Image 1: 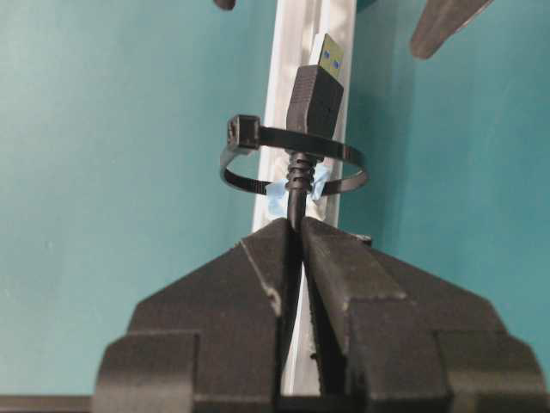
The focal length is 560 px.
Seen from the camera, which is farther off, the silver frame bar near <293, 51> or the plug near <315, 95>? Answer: The silver frame bar is further away.
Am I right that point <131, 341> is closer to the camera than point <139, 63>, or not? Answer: yes
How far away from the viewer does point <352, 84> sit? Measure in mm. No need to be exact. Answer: I'd say 228 mm.
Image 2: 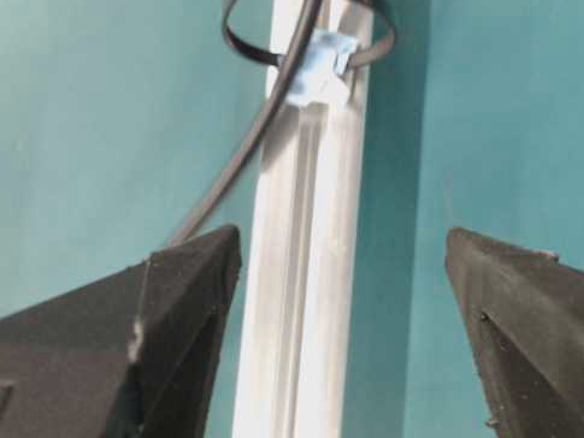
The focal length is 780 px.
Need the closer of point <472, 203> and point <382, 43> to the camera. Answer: That would be point <382, 43>.
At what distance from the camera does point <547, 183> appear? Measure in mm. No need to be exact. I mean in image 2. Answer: I'd estimate 249 mm.
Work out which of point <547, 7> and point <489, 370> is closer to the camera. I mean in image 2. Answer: That's point <489, 370>.
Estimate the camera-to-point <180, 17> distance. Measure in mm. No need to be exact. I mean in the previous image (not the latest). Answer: The camera is 233 mm from point <180, 17>.
